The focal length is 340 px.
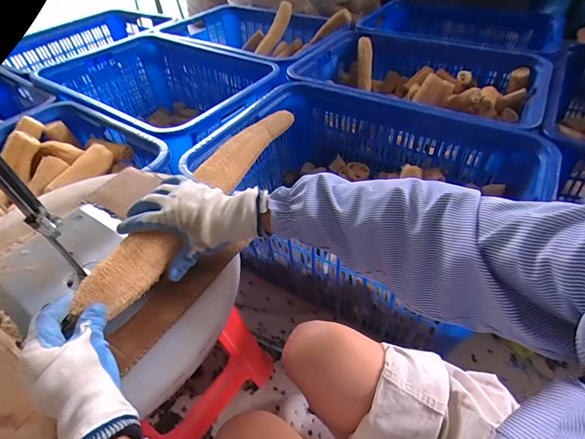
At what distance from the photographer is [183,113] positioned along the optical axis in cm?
170.0

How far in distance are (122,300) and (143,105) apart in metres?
1.631

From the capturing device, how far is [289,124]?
70.2 centimetres

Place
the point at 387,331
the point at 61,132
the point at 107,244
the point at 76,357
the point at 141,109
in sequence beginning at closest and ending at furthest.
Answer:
the point at 76,357 < the point at 107,244 < the point at 387,331 < the point at 61,132 < the point at 141,109

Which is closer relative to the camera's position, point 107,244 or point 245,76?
point 107,244

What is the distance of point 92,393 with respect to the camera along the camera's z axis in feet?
1.021

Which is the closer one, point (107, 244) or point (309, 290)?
point (107, 244)

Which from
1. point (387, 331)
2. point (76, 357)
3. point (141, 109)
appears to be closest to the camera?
point (76, 357)

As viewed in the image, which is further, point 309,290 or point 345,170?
point 345,170

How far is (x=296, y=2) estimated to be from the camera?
246.7 centimetres

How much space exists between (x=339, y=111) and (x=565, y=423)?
1066 millimetres

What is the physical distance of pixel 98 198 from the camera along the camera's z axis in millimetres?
603

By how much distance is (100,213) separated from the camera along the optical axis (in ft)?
1.893

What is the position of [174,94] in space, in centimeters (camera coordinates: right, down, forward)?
(-63.4, -67.2, 181.5)

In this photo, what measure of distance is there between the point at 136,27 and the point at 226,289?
7.385ft

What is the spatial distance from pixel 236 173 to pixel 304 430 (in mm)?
562

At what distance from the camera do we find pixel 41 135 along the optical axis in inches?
42.00

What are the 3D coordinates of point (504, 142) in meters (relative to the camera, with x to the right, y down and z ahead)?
(0.578, -0.209, 0.923)

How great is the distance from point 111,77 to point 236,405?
61.15 inches

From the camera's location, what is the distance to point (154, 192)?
1.495 ft

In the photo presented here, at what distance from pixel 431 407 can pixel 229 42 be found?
227.3 centimetres

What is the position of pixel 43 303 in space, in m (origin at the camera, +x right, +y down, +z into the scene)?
(-0.334, 0.112, 0.453)

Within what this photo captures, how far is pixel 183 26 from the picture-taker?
5.990 feet
